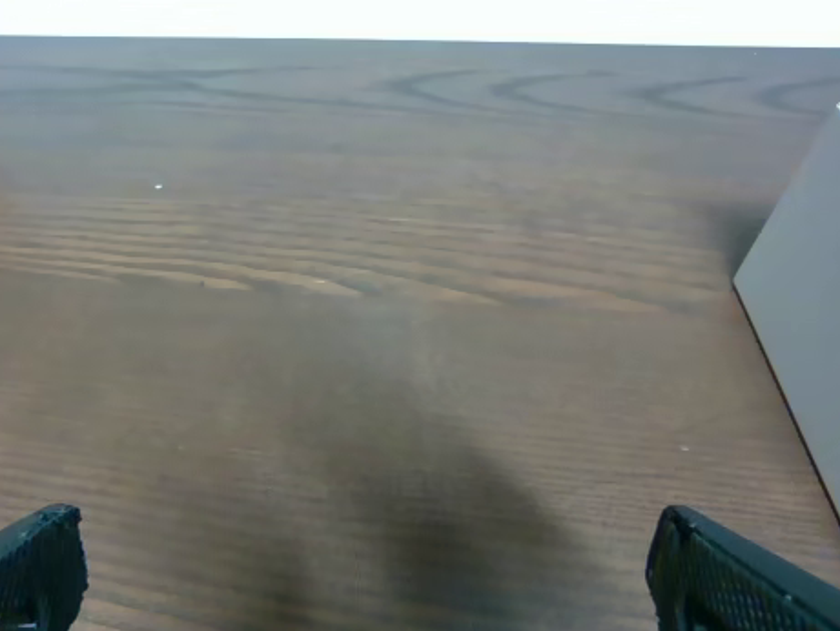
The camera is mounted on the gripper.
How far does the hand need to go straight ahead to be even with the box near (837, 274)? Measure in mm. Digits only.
148
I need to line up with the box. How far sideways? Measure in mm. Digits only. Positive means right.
191
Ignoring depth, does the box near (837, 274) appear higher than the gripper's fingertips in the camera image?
yes
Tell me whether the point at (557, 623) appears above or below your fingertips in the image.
below
